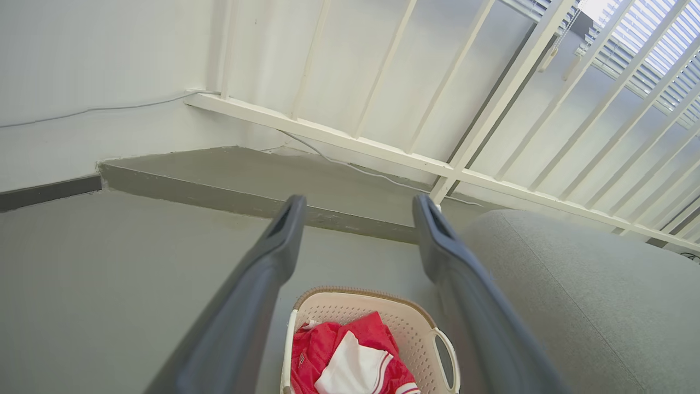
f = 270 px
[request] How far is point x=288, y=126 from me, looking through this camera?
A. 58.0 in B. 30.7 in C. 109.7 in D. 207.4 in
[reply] B
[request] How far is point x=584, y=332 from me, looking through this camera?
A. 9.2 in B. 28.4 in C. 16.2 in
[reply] C
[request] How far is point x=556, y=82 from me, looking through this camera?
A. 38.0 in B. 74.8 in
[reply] A
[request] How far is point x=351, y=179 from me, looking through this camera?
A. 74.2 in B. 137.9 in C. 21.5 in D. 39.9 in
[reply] D
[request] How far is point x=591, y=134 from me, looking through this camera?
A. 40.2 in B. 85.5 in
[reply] A
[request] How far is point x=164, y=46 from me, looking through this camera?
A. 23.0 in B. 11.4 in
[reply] A
